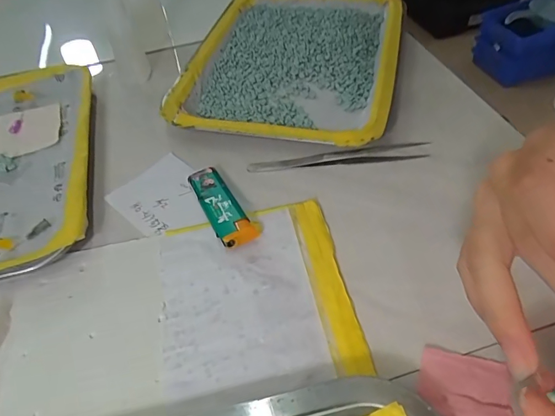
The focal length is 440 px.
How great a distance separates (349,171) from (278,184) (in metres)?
0.054

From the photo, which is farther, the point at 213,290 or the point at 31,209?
the point at 31,209

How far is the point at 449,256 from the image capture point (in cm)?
27.1

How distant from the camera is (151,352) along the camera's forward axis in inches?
9.40

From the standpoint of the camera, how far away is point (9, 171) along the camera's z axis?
0.360m

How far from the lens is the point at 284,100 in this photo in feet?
1.290

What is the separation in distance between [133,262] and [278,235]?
0.096 m

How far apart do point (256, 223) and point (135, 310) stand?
0.092m

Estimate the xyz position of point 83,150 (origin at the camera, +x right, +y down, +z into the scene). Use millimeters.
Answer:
(-151, -45, 338)

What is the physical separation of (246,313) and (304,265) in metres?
0.047

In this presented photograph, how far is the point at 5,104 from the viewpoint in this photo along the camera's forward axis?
0.428 metres

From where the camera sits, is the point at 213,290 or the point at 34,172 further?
the point at 34,172

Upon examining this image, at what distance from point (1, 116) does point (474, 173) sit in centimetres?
42.2

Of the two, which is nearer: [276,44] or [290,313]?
[290,313]

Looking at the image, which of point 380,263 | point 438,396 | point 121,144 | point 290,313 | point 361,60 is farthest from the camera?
point 361,60

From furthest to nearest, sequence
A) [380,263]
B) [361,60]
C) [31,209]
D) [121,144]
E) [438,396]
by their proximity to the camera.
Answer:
1. [361,60]
2. [121,144]
3. [31,209]
4. [380,263]
5. [438,396]

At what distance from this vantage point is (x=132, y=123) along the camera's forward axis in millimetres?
399

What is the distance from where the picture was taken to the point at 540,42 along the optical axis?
177.7cm

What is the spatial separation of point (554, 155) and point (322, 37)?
0.334 metres

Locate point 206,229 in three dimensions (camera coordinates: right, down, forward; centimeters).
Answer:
(-4.8, 1.4, 29.5)

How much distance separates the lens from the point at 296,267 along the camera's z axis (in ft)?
0.879

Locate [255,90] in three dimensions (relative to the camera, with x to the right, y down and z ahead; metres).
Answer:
(-0.020, -0.108, 0.399)

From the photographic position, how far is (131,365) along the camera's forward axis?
0.235 m
